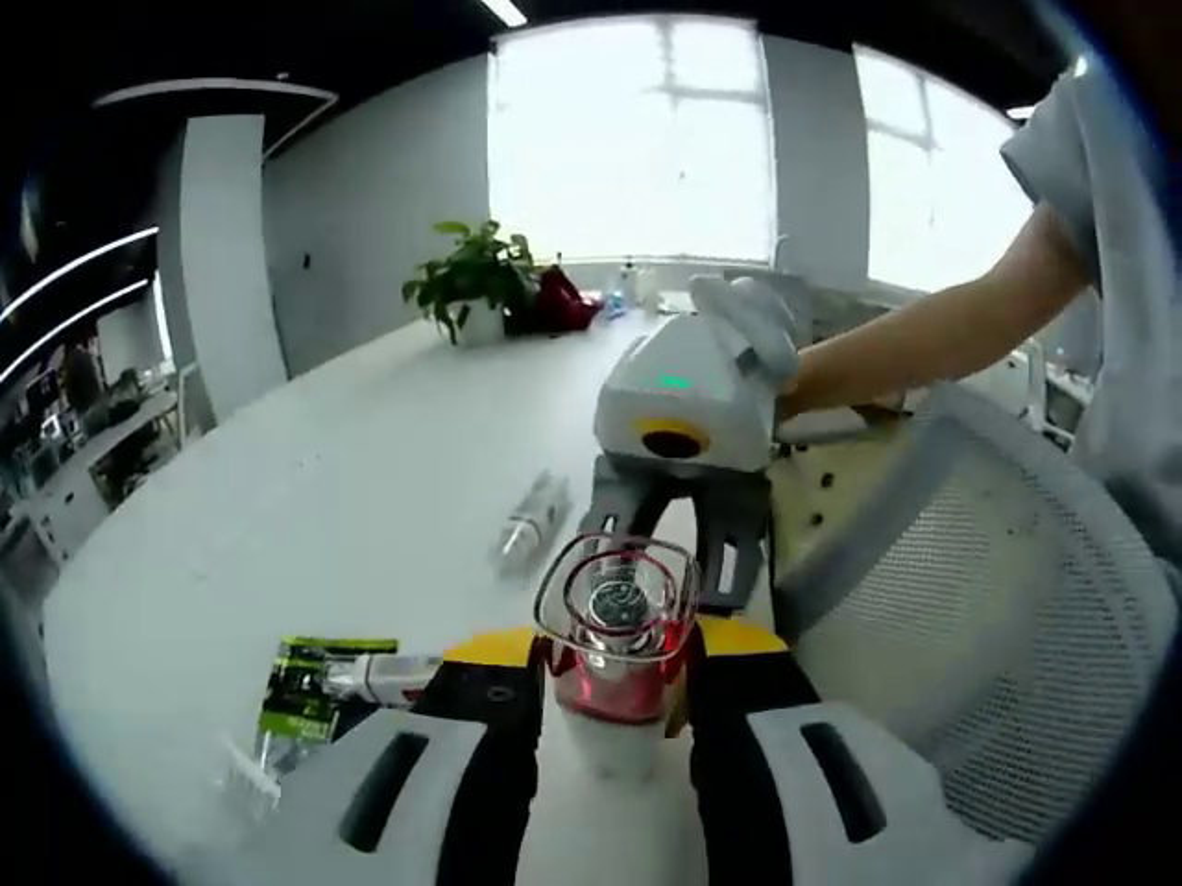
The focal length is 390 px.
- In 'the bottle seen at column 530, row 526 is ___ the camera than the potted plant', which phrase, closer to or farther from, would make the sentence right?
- closer to
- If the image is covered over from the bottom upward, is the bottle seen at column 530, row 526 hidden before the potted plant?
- yes
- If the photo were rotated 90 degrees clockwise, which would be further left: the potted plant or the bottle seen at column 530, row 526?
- the bottle
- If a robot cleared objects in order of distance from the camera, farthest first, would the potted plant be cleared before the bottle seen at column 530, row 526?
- yes
